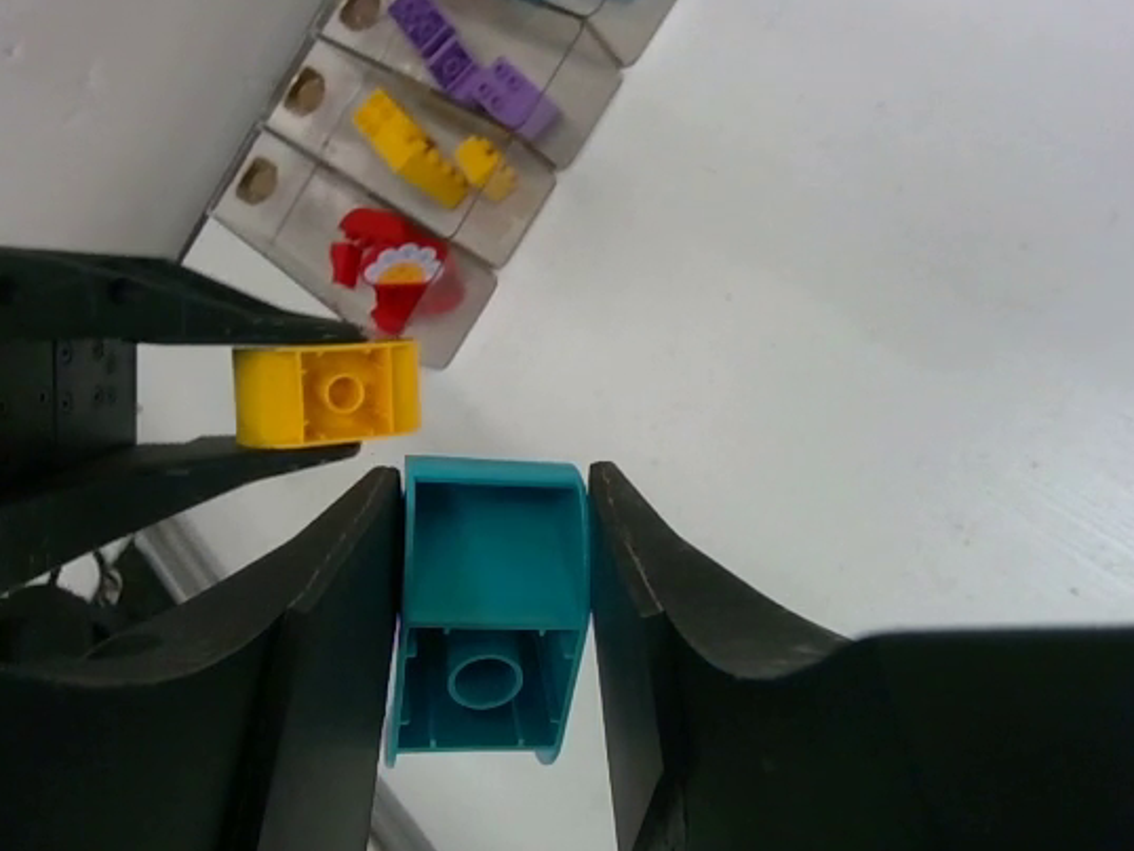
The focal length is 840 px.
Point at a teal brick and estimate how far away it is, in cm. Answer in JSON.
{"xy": [492, 601], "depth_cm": 13.8}
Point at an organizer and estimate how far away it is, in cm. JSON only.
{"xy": [355, 7], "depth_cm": 63.2}
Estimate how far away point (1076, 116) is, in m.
0.401
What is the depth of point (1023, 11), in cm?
42.4
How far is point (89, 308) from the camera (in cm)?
21.3
